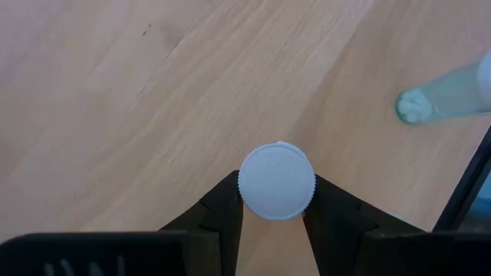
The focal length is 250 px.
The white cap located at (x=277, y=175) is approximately 2.7 centimeters in width.
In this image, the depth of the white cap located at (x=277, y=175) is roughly 8.8 centimeters.
